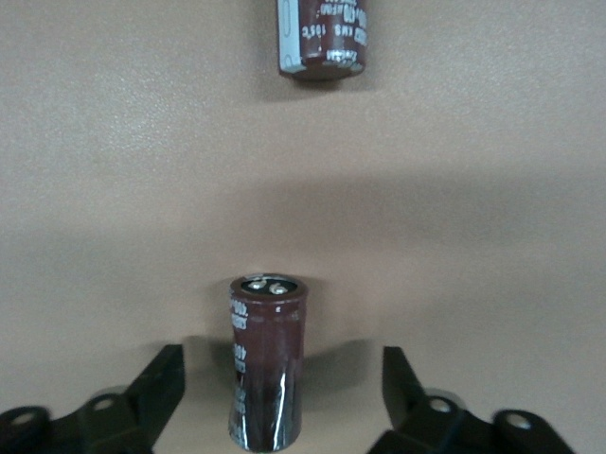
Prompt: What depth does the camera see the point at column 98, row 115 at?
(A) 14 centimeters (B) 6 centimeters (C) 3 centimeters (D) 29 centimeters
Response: A

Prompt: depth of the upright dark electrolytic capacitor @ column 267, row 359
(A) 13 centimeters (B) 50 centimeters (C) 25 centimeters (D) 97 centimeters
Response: A

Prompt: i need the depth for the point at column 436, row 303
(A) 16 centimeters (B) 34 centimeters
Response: A

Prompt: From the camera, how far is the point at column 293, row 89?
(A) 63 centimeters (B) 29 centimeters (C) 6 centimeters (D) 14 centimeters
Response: D

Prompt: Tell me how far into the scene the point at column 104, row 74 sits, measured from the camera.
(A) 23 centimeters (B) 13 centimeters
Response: B

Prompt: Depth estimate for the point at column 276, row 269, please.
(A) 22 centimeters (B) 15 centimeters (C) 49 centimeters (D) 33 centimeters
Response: B

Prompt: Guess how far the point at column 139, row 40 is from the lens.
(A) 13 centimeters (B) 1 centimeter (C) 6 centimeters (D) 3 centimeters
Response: A

